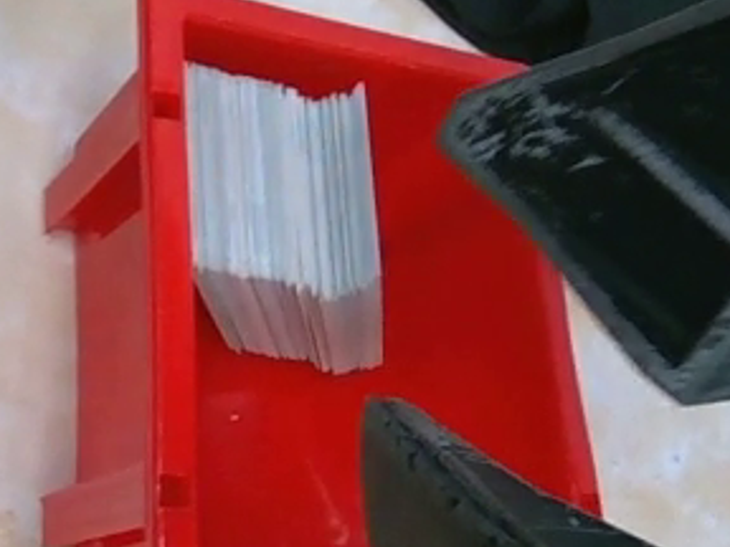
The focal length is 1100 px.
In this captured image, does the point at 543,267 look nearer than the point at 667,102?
No

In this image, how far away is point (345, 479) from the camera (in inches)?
13.36

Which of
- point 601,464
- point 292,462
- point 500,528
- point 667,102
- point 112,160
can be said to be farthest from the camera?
point 601,464

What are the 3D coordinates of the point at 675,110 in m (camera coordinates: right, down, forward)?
(0.048, -0.026, 0.191)

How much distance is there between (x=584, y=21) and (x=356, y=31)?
0.176m

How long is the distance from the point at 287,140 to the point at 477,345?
0.083 metres

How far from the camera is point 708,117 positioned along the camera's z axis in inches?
7.34

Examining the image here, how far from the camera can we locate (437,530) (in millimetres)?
119

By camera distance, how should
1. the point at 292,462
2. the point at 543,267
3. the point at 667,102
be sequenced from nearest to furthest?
the point at 667,102 → the point at 543,267 → the point at 292,462

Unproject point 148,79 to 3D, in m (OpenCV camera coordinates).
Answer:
(-0.050, -0.045, 0.251)

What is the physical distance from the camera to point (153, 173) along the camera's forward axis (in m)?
0.244

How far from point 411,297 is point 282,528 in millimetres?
78

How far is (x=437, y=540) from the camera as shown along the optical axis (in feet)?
0.390

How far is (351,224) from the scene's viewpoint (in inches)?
10.93

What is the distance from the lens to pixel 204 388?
321mm

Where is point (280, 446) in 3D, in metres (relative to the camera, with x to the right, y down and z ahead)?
(-0.026, 0.052, 0.330)

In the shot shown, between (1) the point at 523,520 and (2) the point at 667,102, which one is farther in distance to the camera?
(2) the point at 667,102

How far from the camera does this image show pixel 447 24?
42.9 cm

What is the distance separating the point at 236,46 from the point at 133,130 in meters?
0.035

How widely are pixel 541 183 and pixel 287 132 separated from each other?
0.086 meters

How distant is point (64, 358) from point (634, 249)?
170mm

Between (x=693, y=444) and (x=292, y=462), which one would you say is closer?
(x=292, y=462)

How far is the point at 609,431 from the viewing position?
41.1 centimetres
